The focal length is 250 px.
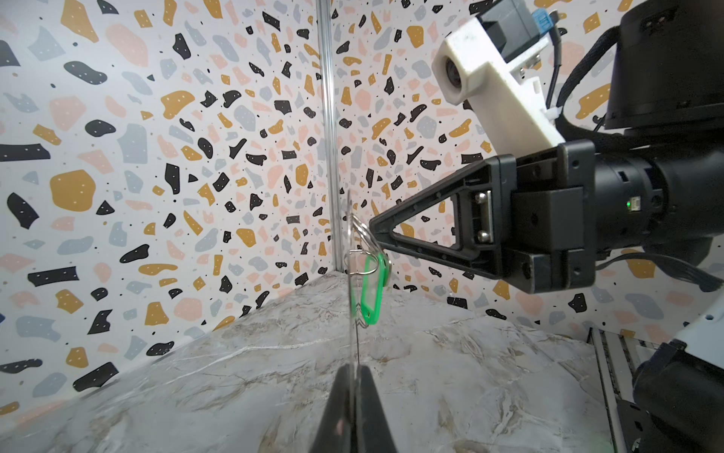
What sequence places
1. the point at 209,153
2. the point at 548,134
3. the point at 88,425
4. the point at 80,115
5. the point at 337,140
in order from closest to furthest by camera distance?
the point at 548,134, the point at 88,425, the point at 80,115, the point at 209,153, the point at 337,140

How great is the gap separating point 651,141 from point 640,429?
417mm

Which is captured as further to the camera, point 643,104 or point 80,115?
point 80,115

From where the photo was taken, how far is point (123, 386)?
17.92 inches

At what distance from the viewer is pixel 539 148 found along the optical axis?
0.147 m

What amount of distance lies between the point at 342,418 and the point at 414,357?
0.483 meters

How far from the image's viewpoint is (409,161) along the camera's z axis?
2.426ft

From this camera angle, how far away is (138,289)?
20.14 inches

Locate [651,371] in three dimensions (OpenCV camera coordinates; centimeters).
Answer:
(33.0, 14.2, 28.4)

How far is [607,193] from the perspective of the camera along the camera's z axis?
13.9 centimetres

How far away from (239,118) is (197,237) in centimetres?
28.9

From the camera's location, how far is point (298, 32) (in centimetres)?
72.9

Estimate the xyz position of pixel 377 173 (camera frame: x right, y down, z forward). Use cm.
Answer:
(6.2, -18.6, 80.9)

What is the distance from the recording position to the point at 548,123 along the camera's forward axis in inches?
5.42

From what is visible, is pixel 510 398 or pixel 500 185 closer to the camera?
pixel 500 185

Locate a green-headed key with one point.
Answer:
(370, 289)

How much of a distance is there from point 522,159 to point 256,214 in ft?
2.179

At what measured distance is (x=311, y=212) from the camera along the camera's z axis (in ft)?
2.785
